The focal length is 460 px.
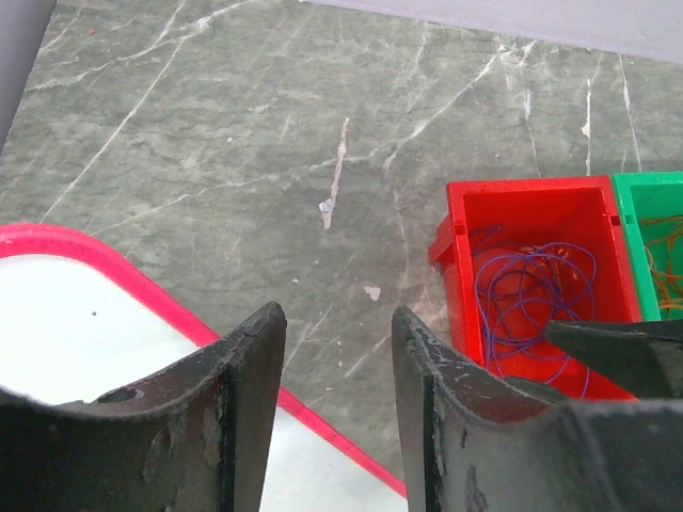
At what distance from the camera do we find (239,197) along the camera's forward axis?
389 millimetres

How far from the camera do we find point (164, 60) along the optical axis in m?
0.419

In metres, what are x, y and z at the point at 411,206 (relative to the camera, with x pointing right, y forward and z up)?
(0.060, 0.392, 0.042)

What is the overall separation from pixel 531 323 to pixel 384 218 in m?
0.148

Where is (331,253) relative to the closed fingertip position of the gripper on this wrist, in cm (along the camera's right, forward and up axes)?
(-0.7, 23.0, 2.0)

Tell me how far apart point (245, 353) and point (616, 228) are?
301 mm

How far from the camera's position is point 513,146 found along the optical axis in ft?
1.347

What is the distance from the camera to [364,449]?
0.343 metres

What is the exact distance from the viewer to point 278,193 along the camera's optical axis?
391 millimetres

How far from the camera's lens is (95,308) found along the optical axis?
0.120 meters

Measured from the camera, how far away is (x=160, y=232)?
37.9 centimetres

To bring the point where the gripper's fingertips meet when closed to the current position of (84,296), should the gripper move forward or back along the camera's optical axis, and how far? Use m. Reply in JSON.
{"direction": "back", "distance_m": 0.033}

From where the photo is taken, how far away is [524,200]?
1.075ft

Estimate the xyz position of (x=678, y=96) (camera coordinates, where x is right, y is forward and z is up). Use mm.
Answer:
(326, 431, 154)

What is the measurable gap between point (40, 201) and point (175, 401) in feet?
1.266

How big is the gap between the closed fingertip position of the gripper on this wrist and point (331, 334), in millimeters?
218

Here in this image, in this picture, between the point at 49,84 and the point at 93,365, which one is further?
the point at 49,84

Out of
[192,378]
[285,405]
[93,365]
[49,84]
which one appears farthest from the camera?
[49,84]

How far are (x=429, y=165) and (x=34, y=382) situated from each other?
342 mm

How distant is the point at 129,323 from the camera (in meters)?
0.127

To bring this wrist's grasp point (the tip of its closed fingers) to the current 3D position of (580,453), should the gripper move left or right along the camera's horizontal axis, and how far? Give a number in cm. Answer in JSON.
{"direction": "right", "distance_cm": 1.8}

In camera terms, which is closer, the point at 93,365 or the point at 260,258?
the point at 93,365

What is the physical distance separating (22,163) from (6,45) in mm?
115

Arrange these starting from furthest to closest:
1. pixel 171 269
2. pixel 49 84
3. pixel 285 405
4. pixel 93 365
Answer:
pixel 49 84 > pixel 171 269 > pixel 285 405 > pixel 93 365

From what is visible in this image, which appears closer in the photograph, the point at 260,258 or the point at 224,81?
the point at 260,258

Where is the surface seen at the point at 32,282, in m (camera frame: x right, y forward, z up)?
(-0.072, 0.109, -0.006)

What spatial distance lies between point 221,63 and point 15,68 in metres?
0.180
